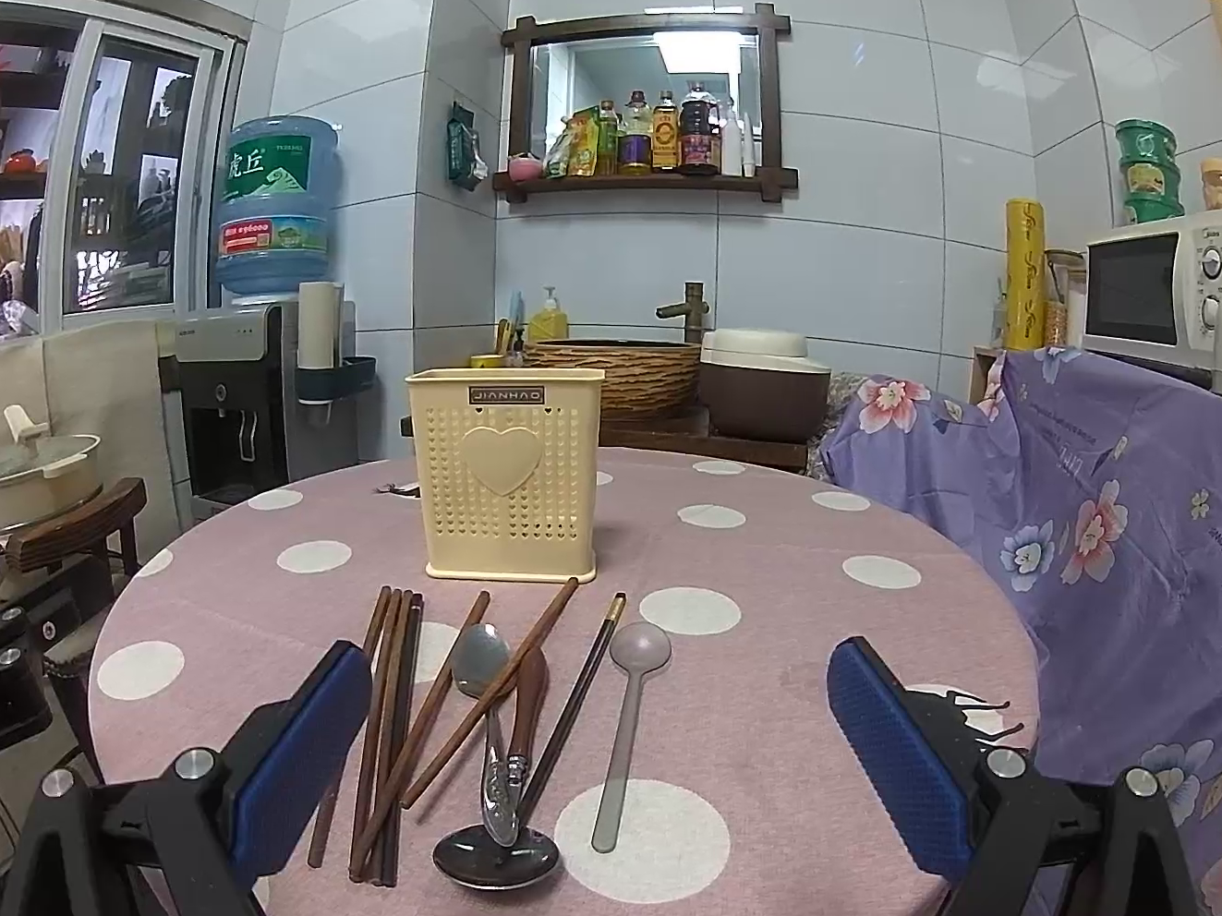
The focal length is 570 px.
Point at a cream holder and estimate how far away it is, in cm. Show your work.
Pixel: (503, 476)
Edges: (418, 475), (595, 475)
Size in pixels = 595 - 418 = 177 px
Actual size ≈ 13.1 cm
Depth = focal length * actual size / size in pixels = 570 * 13.1 / 177 = 42.2 cm
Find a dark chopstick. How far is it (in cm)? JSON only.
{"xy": [579, 699], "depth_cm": 29.1}
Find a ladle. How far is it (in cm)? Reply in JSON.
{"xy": [496, 854], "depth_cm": 18.0}
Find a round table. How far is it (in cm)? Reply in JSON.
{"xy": [781, 699], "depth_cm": 28.9}
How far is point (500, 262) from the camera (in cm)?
145.5
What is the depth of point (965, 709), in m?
0.26
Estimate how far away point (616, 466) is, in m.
0.77
